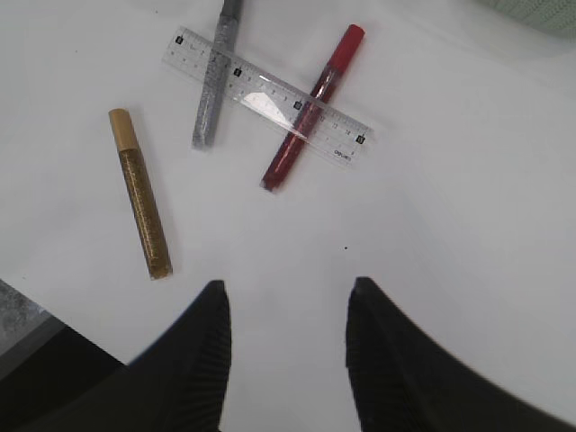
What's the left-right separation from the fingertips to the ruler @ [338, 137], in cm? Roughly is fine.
Close to 4 centimetres right.

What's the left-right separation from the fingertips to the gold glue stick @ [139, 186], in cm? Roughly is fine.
Close to 10 centimetres left.

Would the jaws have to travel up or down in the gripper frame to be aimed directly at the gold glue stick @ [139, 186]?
Go down.

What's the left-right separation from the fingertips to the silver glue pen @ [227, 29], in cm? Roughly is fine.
Close to 4 centimetres left.

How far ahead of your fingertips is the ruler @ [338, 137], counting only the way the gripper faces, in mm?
194 millimetres ahead.

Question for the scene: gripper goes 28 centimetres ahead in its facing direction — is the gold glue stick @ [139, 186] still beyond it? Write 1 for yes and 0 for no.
0

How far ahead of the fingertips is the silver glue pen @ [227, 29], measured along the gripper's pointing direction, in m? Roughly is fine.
Around 0.24 metres forward.

